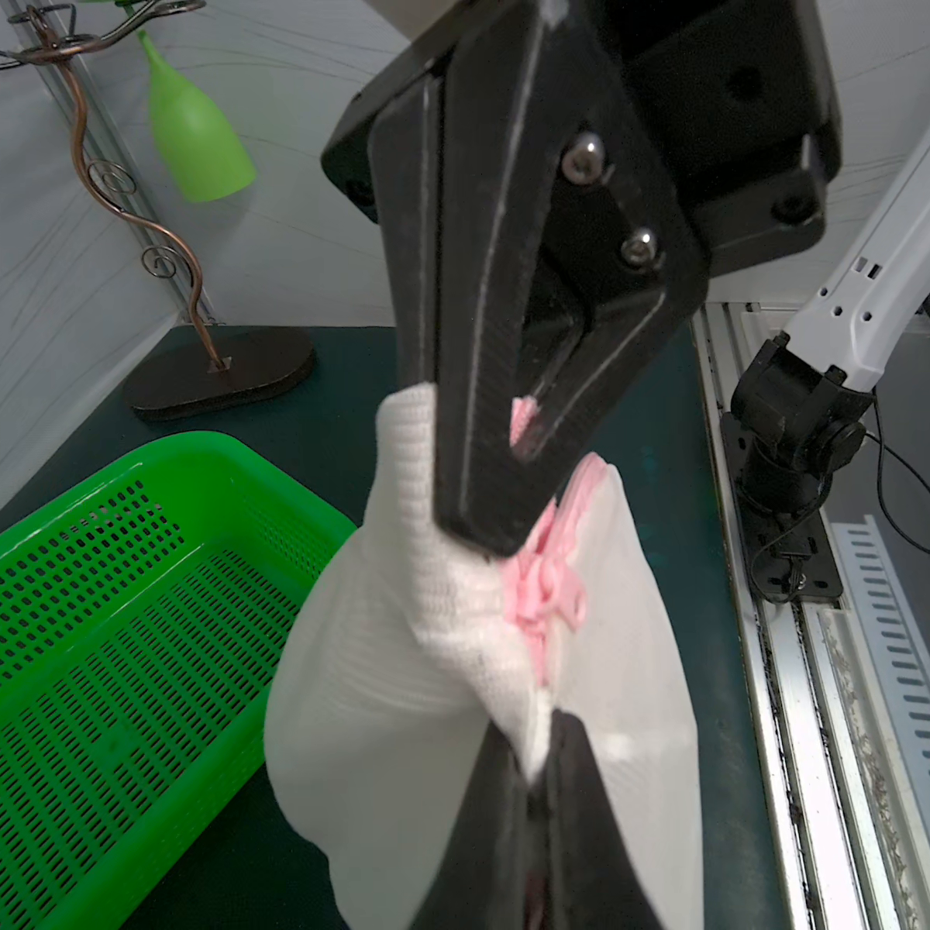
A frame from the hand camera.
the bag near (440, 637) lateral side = left
